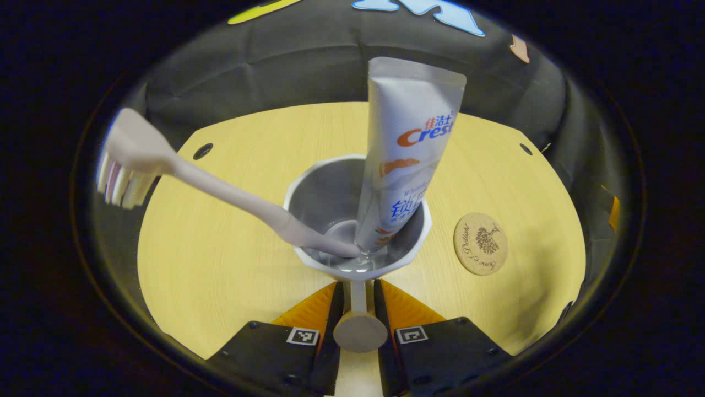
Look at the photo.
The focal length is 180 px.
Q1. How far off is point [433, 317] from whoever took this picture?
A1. 2.9 in

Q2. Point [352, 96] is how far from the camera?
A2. 16.9 in

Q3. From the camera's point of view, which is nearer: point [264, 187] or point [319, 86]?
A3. point [264, 187]

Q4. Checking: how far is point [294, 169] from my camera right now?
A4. 9.9 in

